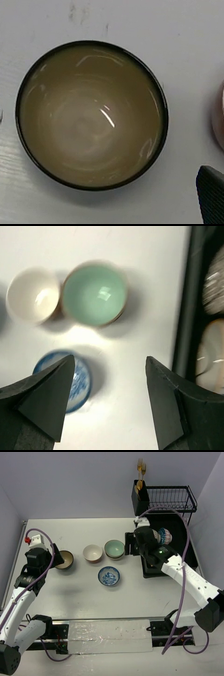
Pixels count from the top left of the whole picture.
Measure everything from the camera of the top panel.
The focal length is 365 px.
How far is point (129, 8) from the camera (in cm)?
39.3
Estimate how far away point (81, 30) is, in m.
0.38
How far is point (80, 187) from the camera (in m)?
0.28
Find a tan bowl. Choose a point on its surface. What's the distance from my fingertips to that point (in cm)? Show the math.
Where the fingertips would meet: pixel (90, 172), depth ≈ 14.9 cm
Tan bowl: pixel (90, 115), depth ≈ 34.0 cm
Ahead = object depth - fingertip depth = 34.0 - 14.9 = 19.1 cm
Right of the fingertips ≈ -0.8 cm
Down from the fingertips ≈ -3.0 cm
Distance = √(ahead² + right² + down²) = √(19.1² + (-0.8)² + (-3.0)²) = 19.4 cm
